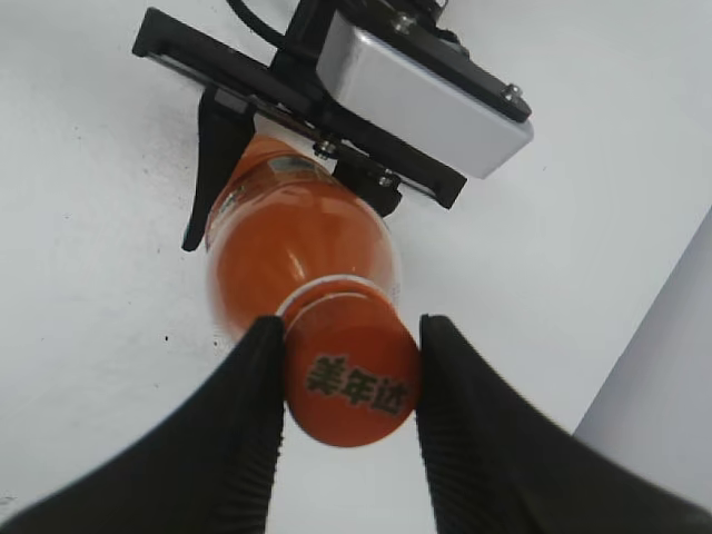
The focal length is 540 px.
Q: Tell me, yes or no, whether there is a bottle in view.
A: Yes, there is.
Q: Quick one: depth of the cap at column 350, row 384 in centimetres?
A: 11.0
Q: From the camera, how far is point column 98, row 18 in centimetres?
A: 29.4
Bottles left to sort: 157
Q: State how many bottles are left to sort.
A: 157 bottles
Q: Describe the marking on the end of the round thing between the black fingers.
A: It has the dark Chinese characters 美年达 printed on it.
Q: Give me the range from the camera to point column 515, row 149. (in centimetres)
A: 20.7
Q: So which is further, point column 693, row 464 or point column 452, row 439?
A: point column 693, row 464
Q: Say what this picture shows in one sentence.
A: An orange-capped bottle of orange drink is seen from its cap end between two black gripper fingers, with a black and grey mechanical device at its far end, over a pale surface.
